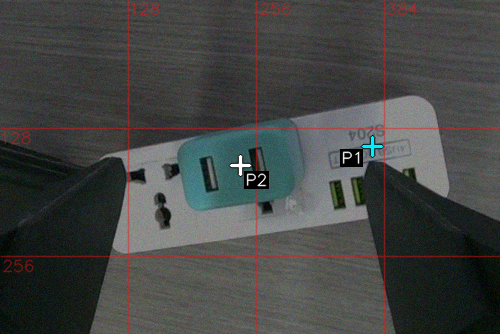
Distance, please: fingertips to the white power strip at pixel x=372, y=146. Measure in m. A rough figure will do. It measures 0.07m.
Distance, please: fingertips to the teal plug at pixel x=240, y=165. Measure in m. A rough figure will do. approx 0.01m
